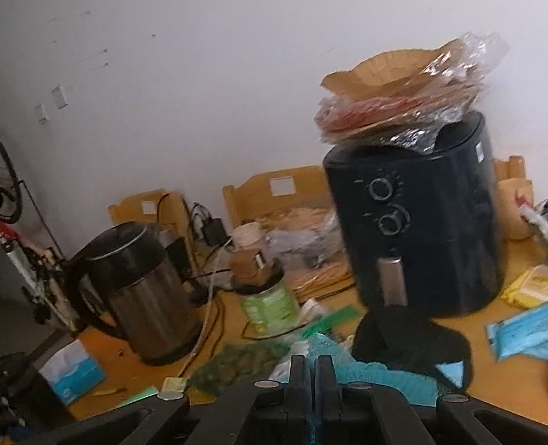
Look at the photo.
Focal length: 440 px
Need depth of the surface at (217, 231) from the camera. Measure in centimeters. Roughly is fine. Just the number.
111
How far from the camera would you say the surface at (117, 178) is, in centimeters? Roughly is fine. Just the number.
155
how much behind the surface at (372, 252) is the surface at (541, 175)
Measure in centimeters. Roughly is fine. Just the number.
14
